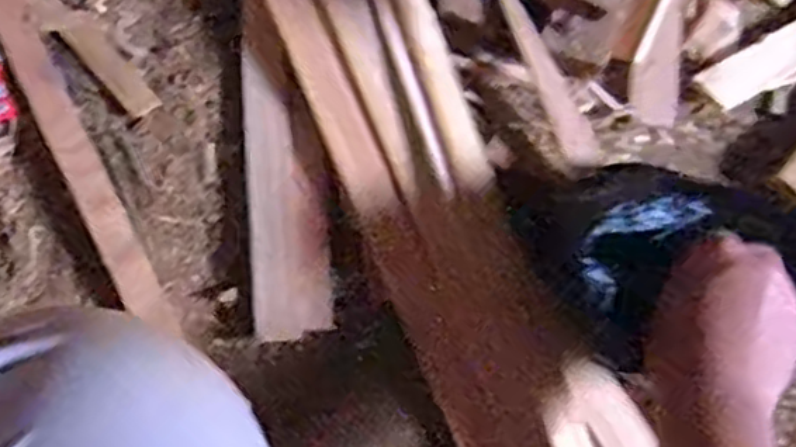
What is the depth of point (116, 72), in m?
0.678
